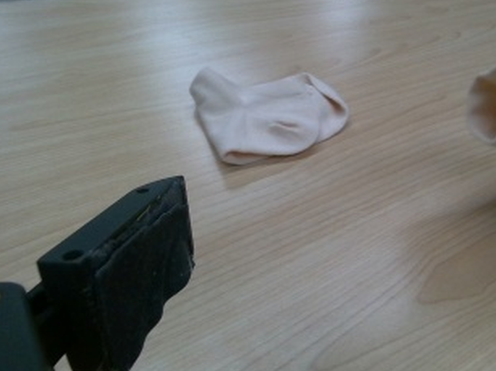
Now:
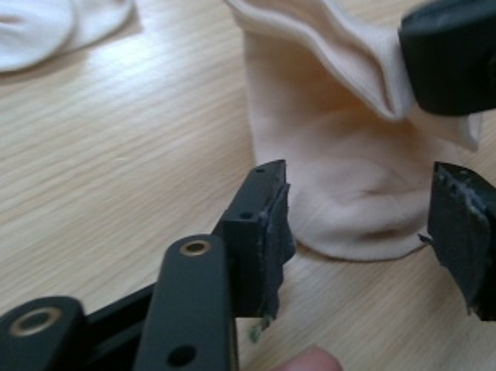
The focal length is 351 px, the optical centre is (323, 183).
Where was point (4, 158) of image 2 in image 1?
[296, 207]
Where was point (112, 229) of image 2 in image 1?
[366, 257]
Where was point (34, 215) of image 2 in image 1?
[321, 242]
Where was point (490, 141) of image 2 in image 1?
out of view
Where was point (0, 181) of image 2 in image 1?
[298, 220]
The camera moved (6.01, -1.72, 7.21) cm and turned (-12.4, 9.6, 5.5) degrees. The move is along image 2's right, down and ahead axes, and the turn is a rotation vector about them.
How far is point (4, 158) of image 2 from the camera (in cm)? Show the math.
Same point in image 1: (296, 207)
Lens distortion: small
With the camera's turn undone = (296, 207) rotated by (12.4, -9.6, -5.5) degrees = (234, 136)
Disparity in x = 234 − 4 = 230 px
Pixels from centre = 234 − 323 = -89 px
Depth = (focal length × move right − pixels from centre × move ahead) ÷ disparity = (351 × 6.01 − (-89) × 7.21) ÷ 230 = (2109.51 − (-641.69)) ÷ 230 = 2751.2 ÷ 230 = 12.0 cm
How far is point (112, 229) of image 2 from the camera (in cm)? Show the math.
Same point in image 1: (366, 257)
Lens distortion: small
With the camera's turn undone = (366, 257) rotated by (12.4, -9.6, -5.5) degrees = (310, 178)
Disparity in x = 310 − 112 = 198 px
Pixels from centre = 310 − 323 = -13 px
Depth = (focal length × move right − pixels from centre × move ahead) ÷ disparity = (351 × 6.01 − (-13) × 7.21) ÷ 198 = (2109.51 − (-93.73)) ÷ 198 = 2203.24 ÷ 198 = 11.1 cm
